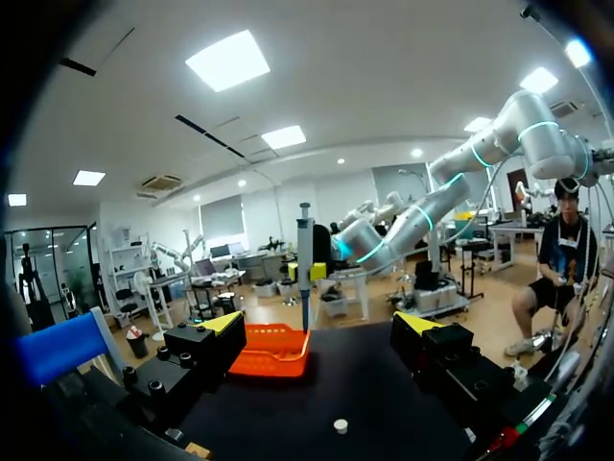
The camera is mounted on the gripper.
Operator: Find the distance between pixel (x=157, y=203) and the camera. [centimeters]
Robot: 389.8 cm
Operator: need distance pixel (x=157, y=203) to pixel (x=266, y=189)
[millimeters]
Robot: 2956 mm
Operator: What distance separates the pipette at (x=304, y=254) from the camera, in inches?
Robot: 13.2 in
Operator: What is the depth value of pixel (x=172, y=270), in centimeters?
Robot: 281.9 cm
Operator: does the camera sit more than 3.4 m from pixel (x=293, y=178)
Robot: yes
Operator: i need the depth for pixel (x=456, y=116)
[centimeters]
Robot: 231.3 cm
